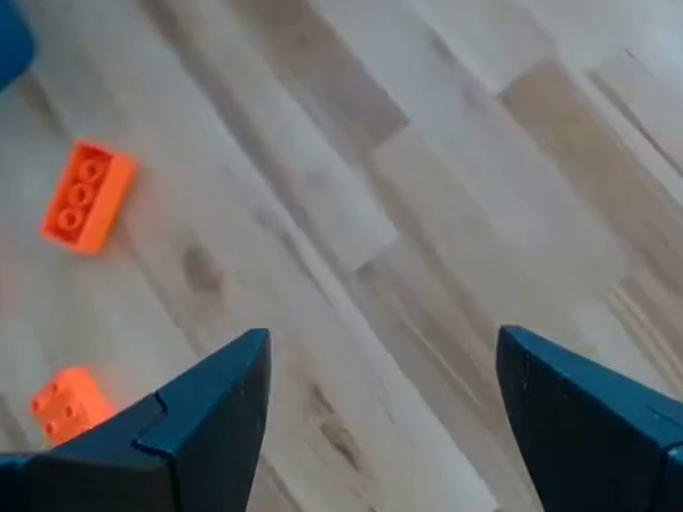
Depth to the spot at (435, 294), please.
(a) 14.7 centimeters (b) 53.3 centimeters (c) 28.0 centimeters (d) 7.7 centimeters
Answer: c
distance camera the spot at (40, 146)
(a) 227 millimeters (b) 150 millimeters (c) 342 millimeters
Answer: c
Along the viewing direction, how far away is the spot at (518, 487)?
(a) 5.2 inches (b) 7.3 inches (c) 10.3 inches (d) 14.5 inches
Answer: c
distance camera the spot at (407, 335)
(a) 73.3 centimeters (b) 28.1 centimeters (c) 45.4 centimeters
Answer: b
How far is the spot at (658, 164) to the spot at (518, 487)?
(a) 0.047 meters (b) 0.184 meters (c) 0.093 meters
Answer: b
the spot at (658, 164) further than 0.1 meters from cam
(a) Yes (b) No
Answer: a
